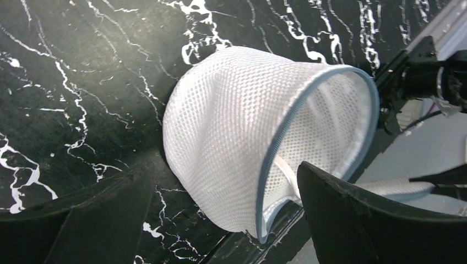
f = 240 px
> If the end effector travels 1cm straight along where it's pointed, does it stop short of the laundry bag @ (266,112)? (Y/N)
Y
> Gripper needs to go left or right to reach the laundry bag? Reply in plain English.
To reach the laundry bag, the hand has to go right.
